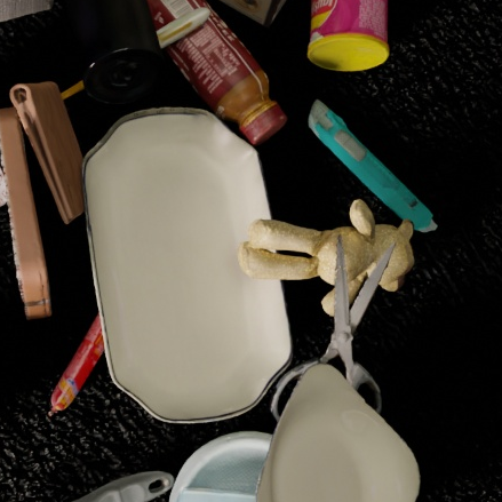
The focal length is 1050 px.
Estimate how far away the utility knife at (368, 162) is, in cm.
93.3
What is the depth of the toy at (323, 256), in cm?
87.6
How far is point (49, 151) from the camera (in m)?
0.846
